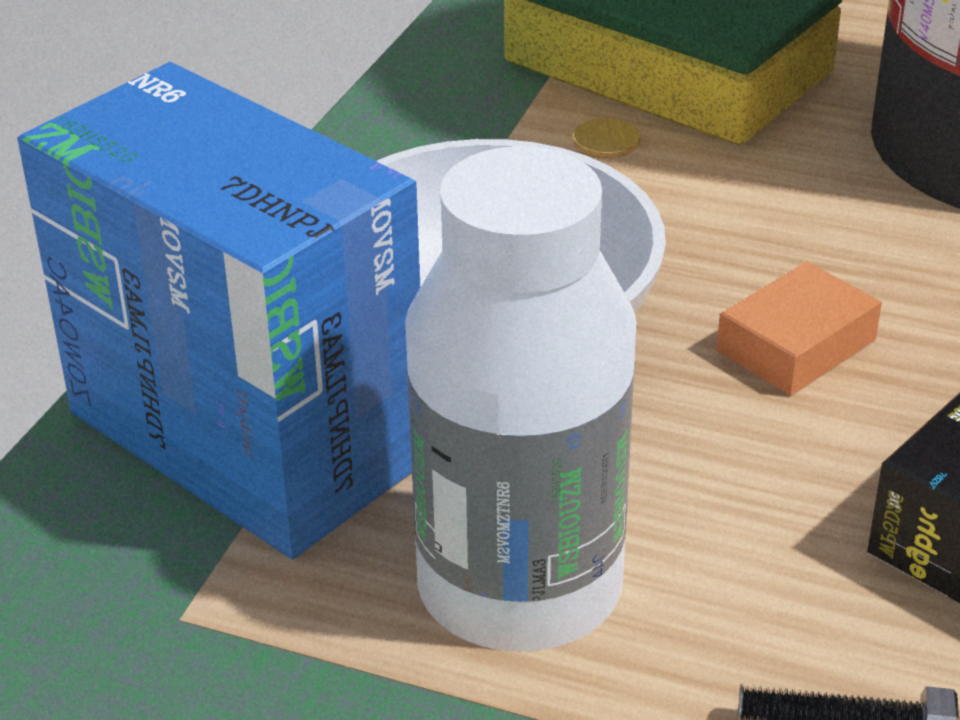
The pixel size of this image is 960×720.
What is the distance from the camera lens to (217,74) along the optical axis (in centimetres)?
240.0

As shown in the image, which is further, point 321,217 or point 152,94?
point 152,94

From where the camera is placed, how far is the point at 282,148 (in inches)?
15.43

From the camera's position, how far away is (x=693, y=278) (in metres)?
0.49

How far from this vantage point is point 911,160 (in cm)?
51.9

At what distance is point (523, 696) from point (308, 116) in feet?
6.52

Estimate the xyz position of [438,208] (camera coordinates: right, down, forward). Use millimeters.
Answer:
(-11, -41, 491)

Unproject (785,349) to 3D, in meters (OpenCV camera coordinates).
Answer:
(0.074, -0.003, 0.444)

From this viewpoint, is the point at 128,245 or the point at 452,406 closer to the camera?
the point at 452,406

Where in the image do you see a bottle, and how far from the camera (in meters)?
(520, 405), 0.343 meters

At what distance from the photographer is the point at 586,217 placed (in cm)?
33.3

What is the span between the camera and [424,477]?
0.37 meters

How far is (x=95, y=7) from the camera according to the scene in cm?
255.2

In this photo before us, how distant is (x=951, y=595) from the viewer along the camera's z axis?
1.291ft

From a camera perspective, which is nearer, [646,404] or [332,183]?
[332,183]

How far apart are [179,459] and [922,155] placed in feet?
0.75

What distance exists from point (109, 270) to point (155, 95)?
0.138 ft

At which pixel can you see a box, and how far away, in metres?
(230, 298), 0.370 metres
